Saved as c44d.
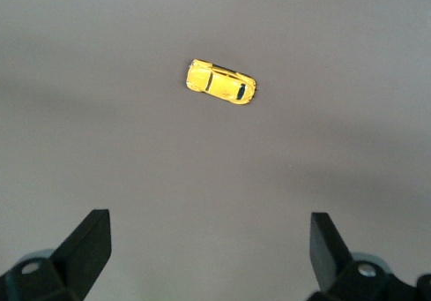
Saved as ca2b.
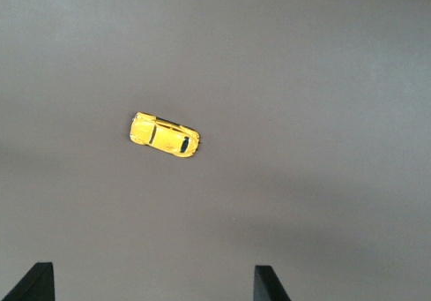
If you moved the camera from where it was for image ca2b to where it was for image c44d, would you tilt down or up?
down
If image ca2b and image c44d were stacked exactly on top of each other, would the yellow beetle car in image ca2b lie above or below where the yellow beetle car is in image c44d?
below
